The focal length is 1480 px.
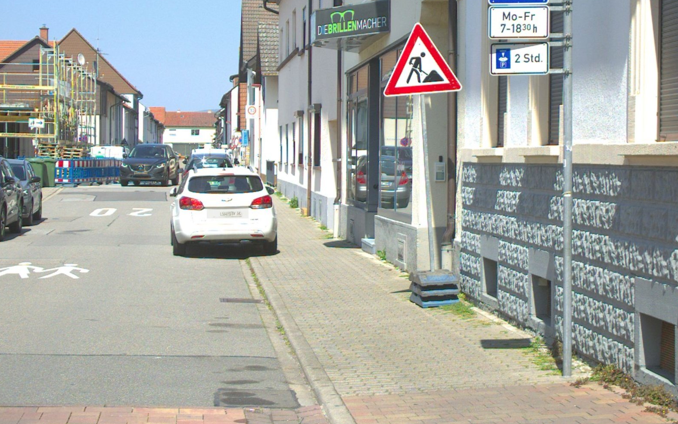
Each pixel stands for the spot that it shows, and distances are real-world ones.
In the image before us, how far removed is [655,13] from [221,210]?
15.4m

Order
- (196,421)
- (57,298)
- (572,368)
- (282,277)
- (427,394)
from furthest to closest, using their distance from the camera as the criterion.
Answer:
(282,277) > (57,298) > (572,368) > (427,394) > (196,421)

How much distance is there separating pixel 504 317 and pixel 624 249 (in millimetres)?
4208

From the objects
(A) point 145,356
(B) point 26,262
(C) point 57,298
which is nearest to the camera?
(A) point 145,356

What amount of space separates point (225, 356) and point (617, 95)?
3988 millimetres

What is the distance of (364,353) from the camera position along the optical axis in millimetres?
12235

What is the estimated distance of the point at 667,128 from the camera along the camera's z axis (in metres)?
9.63

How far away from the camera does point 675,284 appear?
8949 millimetres

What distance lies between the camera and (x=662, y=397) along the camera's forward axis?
30.1ft

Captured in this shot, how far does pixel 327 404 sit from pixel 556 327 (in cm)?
294

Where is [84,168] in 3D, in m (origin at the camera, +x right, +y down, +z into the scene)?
(-9.74, -1.64, 56.21)

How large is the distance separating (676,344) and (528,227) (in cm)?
371

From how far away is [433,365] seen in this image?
1149 centimetres

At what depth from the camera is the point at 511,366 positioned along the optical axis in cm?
1118

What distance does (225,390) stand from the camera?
1048 cm

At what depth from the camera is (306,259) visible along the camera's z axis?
77.5 ft

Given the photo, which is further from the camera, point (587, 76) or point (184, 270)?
point (184, 270)

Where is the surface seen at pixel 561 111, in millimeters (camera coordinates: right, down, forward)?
(1893, -852, 12634)

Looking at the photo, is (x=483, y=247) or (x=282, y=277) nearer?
(x=483, y=247)

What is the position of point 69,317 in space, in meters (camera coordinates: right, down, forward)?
(-2.69, 1.05, 14.72)

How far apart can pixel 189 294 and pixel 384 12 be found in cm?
653

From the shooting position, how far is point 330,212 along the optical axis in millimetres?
35649

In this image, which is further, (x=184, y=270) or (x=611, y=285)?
(x=184, y=270)
